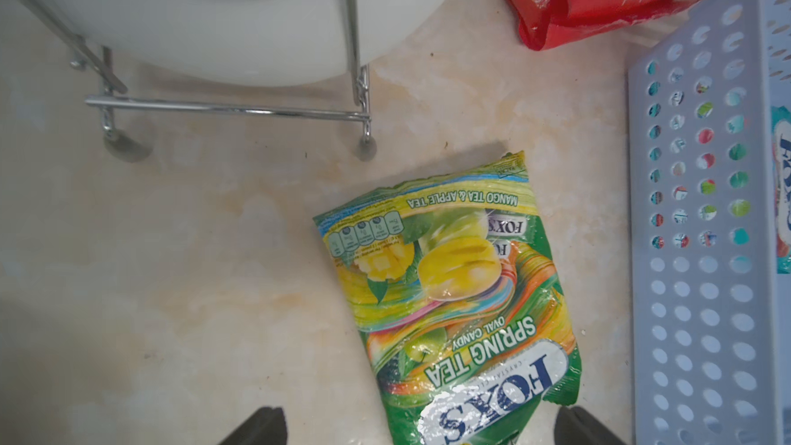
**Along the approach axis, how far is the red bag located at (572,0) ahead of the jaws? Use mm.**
Roughly 139 mm ahead of the tips.

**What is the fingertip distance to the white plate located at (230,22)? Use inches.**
The fingertips are 5.1 in from the white plate located at (230,22).

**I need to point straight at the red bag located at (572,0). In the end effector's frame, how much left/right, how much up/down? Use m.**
In the gripper frame, pointing the fingers straight at the red bag located at (572,0) calls for a shift of 0.088 m right and 0.125 m up.

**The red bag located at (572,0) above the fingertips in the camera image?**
Yes.

